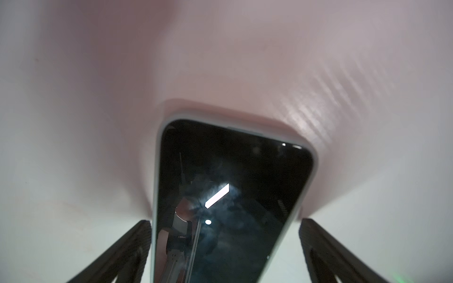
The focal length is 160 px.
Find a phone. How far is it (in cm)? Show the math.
Position in the image: (235, 170)
Opposite edges: (154, 196), (299, 207)
Size in pixels = √((299 − 154)² + (207 − 196)²) = 145 px
Real size ≈ 8.2 cm
Depth = focal length × real size / size in pixels = 160 × 8.2 / 145 = 9.0 cm
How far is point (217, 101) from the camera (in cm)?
7.4
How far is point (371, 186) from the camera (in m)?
0.090
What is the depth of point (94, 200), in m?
0.098
